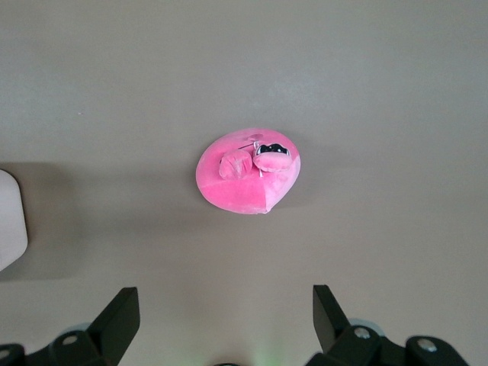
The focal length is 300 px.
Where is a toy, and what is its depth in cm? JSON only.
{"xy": [248, 169], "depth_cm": 45.0}
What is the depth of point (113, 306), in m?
0.13
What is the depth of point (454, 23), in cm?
55.3
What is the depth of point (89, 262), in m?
0.63
